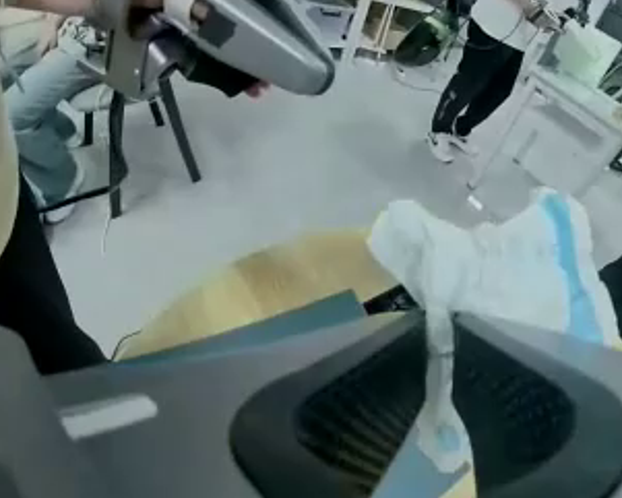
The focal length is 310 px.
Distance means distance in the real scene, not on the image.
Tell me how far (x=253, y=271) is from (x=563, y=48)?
1.892m

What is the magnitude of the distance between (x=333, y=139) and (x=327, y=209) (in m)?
0.498

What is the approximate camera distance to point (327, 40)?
2.022 meters

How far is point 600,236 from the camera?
1.488 meters

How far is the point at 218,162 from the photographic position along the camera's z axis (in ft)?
4.621

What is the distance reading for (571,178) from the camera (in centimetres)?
154.9

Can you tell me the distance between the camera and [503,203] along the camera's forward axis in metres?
1.554

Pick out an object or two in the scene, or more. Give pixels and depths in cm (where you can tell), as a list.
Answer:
- packet (490,271)
- box (273,333): 22.6 cm

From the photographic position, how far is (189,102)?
159.1 cm

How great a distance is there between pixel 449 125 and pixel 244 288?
66.67 inches

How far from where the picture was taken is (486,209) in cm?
150.9

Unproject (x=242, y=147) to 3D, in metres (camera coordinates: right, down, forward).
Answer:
(-0.336, -0.453, 1.486)

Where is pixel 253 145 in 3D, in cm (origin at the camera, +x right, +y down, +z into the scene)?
(-29.3, -47.3, 150.8)

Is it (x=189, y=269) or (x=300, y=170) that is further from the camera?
(x=300, y=170)

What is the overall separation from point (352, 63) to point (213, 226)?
185.2 centimetres

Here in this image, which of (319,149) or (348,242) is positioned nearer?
(348,242)

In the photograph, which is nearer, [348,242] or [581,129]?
[348,242]

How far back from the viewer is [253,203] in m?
1.320
